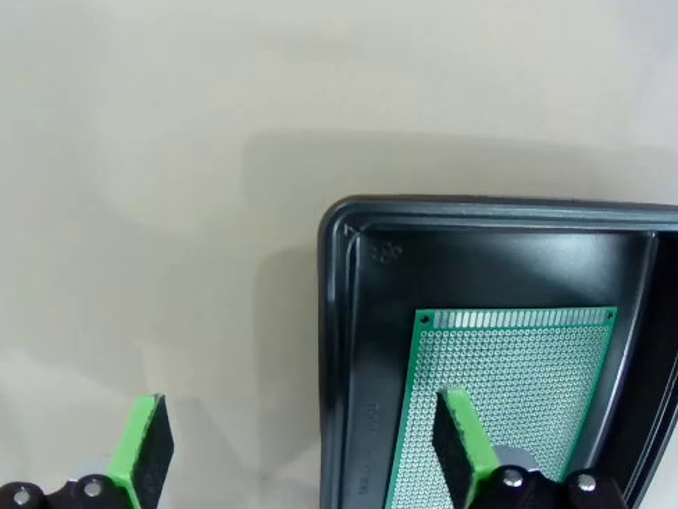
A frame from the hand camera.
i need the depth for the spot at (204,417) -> 6.6 inches.
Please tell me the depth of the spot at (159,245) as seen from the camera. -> 5.8 inches.
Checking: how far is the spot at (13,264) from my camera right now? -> 5.6 inches.
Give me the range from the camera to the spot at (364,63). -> 5.4 inches.
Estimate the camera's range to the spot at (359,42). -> 5.3 inches.
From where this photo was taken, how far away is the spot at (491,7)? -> 5.3 inches.
